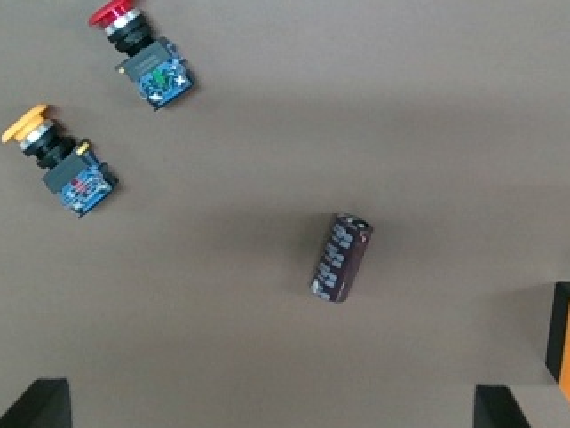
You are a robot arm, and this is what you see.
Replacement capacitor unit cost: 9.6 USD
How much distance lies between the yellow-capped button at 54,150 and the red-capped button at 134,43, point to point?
9.5 centimeters
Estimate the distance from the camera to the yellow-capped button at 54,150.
49.0 centimeters
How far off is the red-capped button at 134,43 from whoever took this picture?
46.9 centimeters
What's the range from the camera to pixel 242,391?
57.8 centimeters
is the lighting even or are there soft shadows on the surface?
soft shadows visible
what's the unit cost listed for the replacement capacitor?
9.6 USD
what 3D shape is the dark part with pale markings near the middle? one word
cylinder
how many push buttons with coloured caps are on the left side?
two
